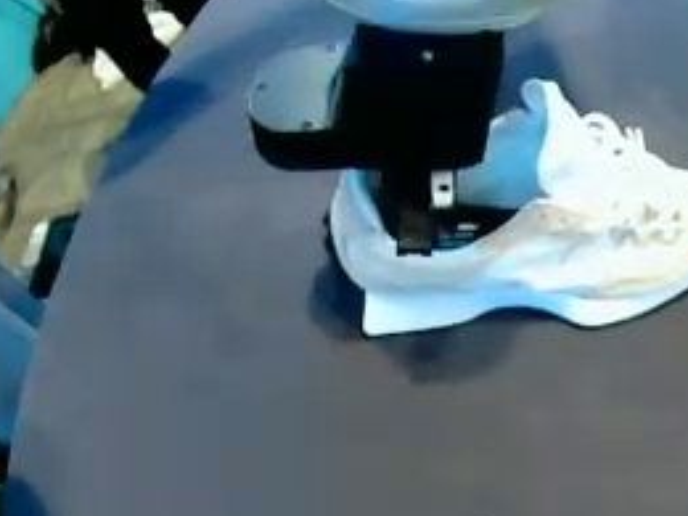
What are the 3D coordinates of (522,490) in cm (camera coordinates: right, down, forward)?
(10.8, 14.4, 31.1)

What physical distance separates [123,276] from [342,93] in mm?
311

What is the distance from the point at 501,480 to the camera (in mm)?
317

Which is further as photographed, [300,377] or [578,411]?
[300,377]

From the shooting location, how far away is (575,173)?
0.284 m

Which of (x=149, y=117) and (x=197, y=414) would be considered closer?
(x=197, y=414)

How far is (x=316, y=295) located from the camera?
1.367 ft

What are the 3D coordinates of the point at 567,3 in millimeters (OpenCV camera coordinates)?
(225, -315, 580)

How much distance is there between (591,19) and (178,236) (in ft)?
1.570

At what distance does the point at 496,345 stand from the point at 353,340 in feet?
0.328

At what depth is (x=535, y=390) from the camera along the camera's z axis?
0.343 m

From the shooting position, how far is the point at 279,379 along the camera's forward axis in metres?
0.387

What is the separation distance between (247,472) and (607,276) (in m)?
0.271

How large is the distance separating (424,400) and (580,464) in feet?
0.365

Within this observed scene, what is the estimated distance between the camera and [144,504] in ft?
1.190

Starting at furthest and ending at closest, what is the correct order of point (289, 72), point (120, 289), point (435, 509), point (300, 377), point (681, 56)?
1. point (681, 56)
2. point (120, 289)
3. point (300, 377)
4. point (435, 509)
5. point (289, 72)

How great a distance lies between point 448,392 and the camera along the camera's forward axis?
355 millimetres

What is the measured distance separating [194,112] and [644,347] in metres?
0.488

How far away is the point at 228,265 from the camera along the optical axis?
0.450m

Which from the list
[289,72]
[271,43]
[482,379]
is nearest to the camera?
[289,72]

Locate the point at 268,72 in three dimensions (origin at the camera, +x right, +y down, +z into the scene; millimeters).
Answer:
(-44, -95, 275)

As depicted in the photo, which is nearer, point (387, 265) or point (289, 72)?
point (289, 72)

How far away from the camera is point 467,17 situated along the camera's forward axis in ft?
0.581
